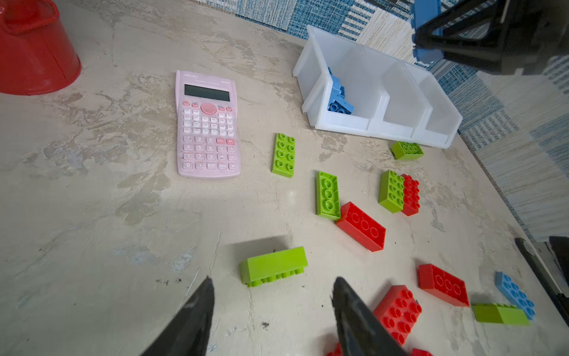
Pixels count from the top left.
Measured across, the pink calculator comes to 74 mm.
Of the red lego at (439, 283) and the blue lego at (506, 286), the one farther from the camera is the blue lego.
